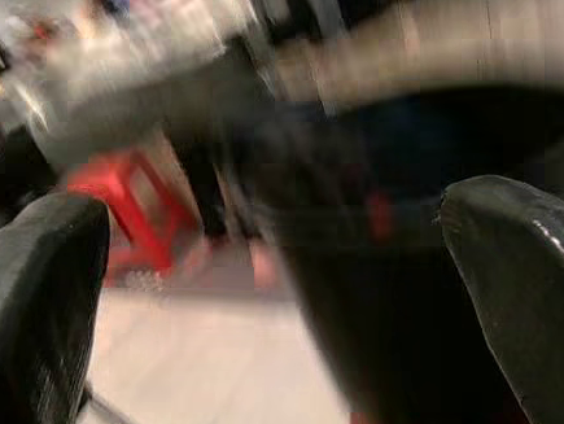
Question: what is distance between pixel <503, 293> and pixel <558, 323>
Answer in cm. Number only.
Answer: 1.4

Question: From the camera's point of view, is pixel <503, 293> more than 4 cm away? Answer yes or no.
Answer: Yes

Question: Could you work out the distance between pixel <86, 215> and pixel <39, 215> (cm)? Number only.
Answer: 0.8

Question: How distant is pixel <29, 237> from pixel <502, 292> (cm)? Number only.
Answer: 7.2

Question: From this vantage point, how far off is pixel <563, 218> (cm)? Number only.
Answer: 7.5

